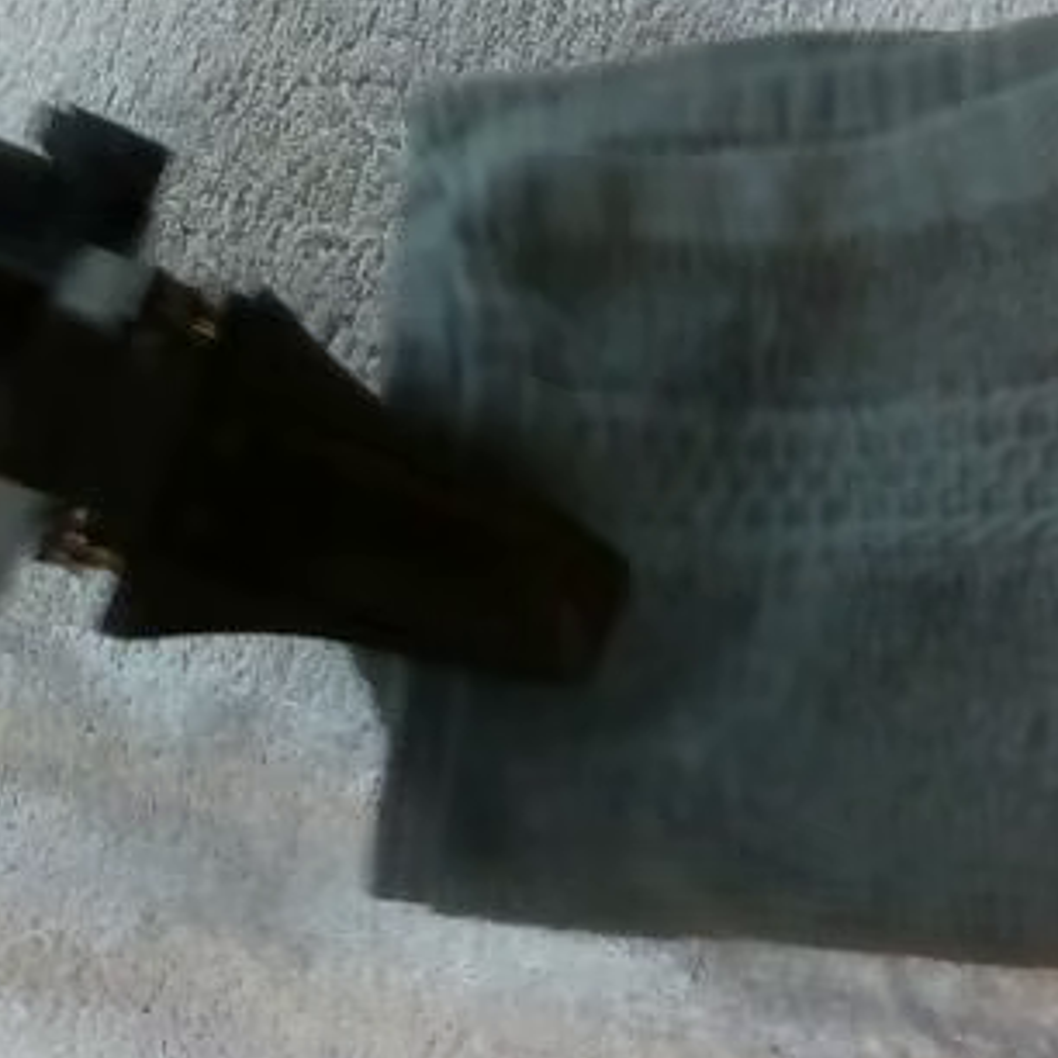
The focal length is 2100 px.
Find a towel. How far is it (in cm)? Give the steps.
Pixel: (928, 478)
Opposite edges: (836, 944), (870, 32)
Size in pixels = sqrt((870 - 836)**2 + (944 - 32)**2) = 913 px
True size ~ 14.9 cm
Distance = focal length * true size / size in pixels = 2100 * 14.9 / 913 = 34.3 cm
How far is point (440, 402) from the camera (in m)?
0.372
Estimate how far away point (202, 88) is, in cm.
42.8
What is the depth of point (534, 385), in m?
0.363
